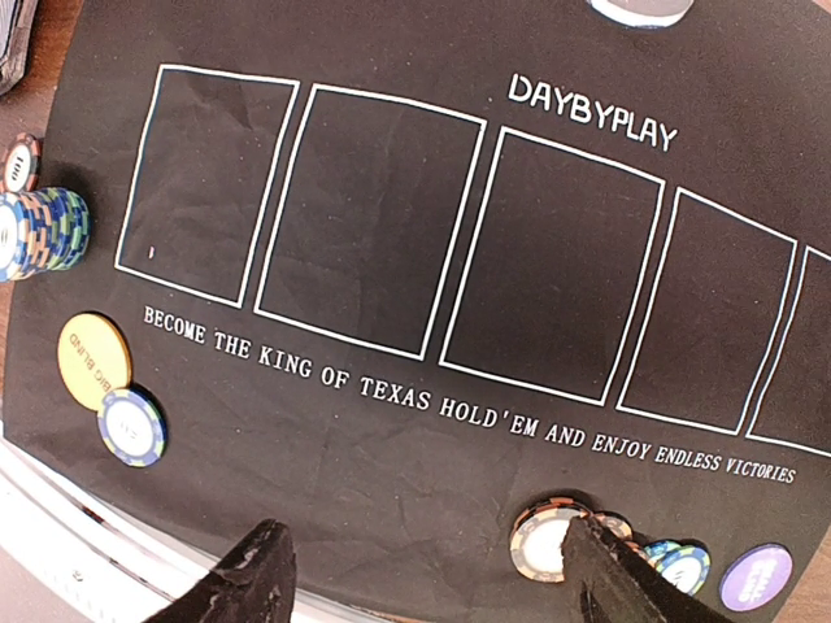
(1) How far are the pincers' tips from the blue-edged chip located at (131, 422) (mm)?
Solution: 160 mm.
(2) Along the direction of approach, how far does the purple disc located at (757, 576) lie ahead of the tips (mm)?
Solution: The purple disc located at (757, 576) is 30 mm ahead.
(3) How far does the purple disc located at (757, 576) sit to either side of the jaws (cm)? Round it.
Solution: 19 cm right.
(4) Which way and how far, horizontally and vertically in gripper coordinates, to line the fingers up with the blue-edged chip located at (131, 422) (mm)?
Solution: In the gripper's frame, pointing the fingers straight at the blue-edged chip located at (131, 422) calls for a shift of 138 mm left and 31 mm down.
